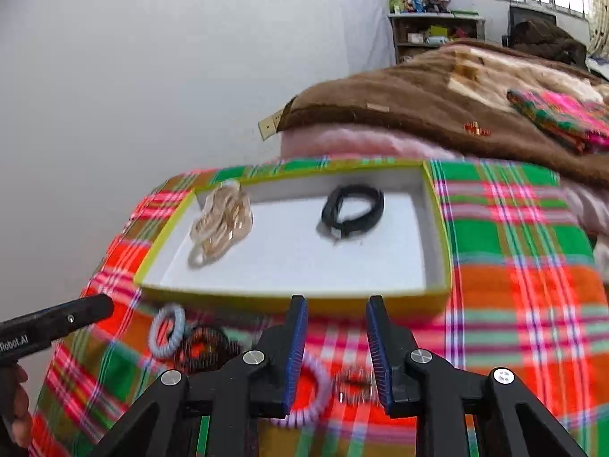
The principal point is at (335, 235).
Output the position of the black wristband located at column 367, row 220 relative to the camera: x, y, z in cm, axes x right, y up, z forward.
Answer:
(2.9, 1.3, 24.0)
